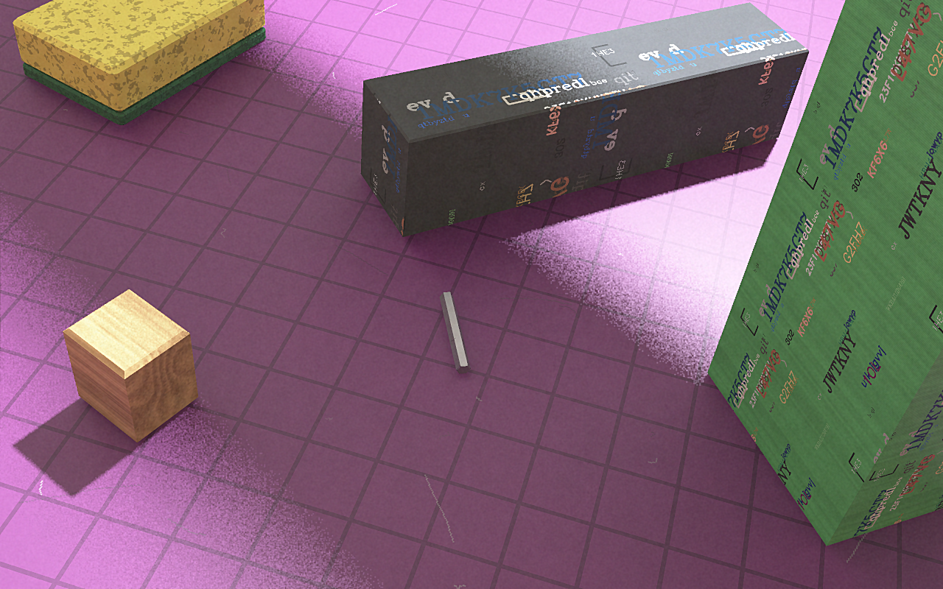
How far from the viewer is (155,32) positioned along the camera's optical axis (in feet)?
1.47

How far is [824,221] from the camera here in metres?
0.30

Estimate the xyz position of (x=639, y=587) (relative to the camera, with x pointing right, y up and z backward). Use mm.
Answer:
(49, -85, -315)

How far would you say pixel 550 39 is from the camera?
522 millimetres

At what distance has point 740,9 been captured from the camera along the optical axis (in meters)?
0.47

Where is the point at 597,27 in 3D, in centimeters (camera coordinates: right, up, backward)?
(6.2, 13.1, -53.4)

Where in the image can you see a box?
(573, 114)

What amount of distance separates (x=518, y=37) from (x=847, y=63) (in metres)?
0.26

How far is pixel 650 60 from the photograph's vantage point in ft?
1.42

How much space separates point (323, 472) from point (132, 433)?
0.06 m

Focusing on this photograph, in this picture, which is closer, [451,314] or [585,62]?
[451,314]

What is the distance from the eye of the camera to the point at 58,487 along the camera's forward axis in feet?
1.05

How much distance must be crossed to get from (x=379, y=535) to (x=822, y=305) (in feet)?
0.47

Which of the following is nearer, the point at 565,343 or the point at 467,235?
the point at 565,343

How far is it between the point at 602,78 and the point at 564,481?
0.537 feet

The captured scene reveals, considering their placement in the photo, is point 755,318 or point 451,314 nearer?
point 755,318

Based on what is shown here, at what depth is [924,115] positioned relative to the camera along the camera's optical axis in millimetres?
258

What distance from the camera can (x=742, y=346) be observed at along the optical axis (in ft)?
1.16
